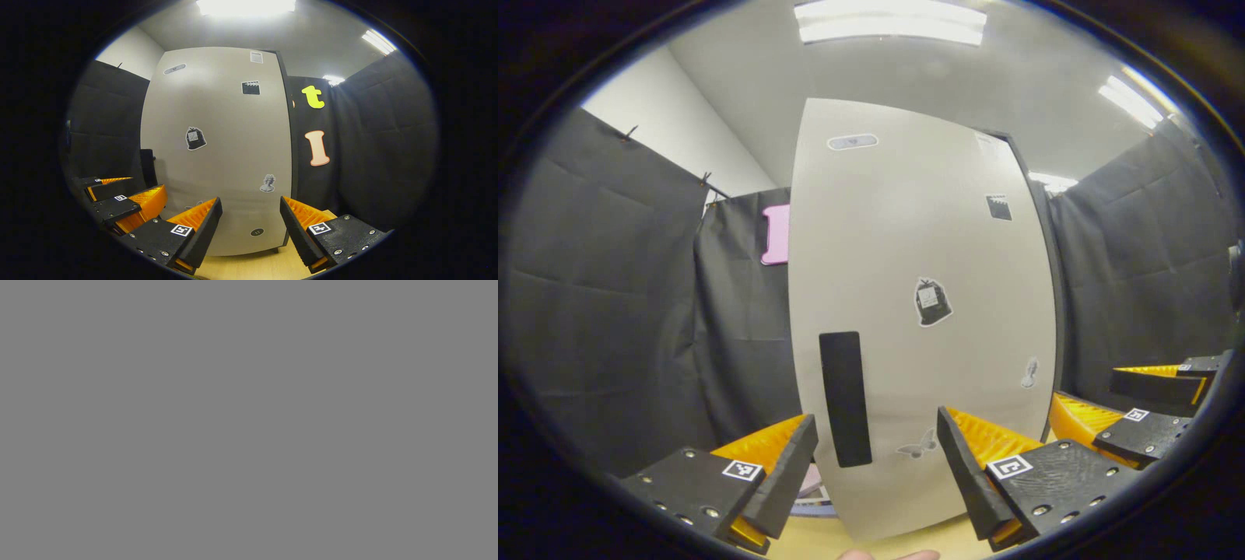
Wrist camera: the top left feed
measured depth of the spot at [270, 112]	27.5 cm
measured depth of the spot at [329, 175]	76.1 cm
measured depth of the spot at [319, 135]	84.8 cm
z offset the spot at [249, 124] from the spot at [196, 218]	16.4 cm
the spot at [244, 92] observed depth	25.8 cm
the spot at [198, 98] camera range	22.3 cm
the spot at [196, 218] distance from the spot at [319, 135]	97.4 cm
